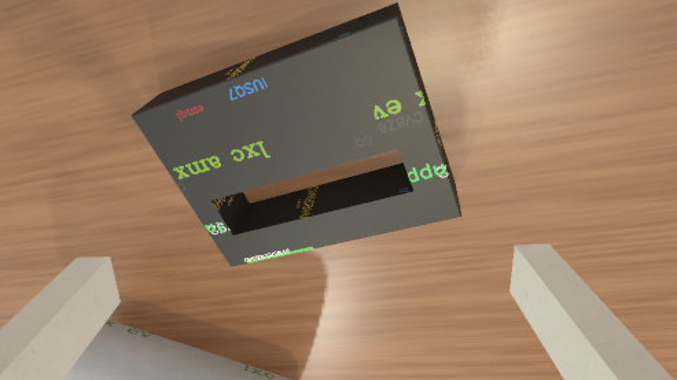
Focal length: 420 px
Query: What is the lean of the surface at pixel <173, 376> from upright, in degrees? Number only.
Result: 9
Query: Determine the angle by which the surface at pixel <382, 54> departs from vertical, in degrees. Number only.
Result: 90
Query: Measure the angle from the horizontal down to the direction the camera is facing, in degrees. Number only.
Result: 55
